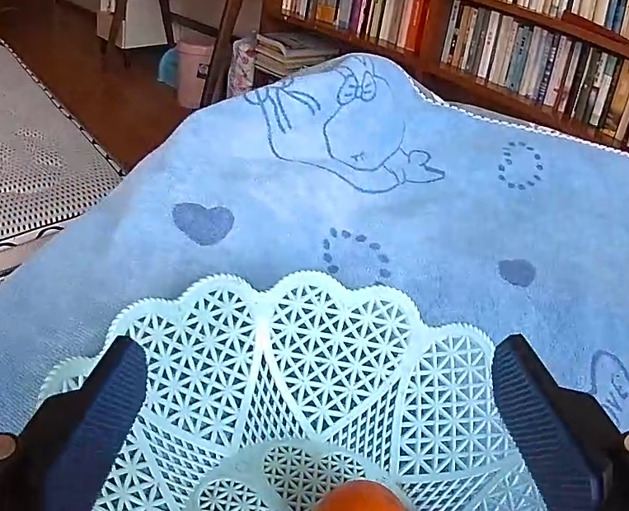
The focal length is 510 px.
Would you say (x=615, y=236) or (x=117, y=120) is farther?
(x=117, y=120)

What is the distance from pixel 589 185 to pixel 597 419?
1.501 ft

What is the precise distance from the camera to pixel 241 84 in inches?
81.62

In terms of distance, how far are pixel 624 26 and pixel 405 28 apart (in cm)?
74.4

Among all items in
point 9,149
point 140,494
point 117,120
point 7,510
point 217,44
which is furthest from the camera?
point 117,120

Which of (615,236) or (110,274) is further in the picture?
(615,236)

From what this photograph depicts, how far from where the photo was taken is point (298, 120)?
14.63 inches

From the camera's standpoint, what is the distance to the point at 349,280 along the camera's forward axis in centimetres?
31.6

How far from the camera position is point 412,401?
236 millimetres

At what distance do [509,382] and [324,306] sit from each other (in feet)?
0.457

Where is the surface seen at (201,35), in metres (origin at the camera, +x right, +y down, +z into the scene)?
(-0.646, -1.236, 2.639)

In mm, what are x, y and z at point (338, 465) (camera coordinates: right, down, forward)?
(11, 97, 220)

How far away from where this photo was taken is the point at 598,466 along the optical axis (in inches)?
2.68

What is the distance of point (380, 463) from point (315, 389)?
4.8cm

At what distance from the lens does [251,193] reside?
0.311m

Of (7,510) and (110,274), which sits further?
(110,274)

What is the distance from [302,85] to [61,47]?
3.438 metres

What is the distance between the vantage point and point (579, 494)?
0.069 metres

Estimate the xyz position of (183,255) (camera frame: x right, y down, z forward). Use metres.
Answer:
(-0.067, 0.001, 0.255)

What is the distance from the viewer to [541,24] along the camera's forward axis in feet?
4.044

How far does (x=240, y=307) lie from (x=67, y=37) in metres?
3.855

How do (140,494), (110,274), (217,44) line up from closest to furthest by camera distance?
(140,494)
(110,274)
(217,44)

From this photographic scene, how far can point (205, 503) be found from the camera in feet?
0.627
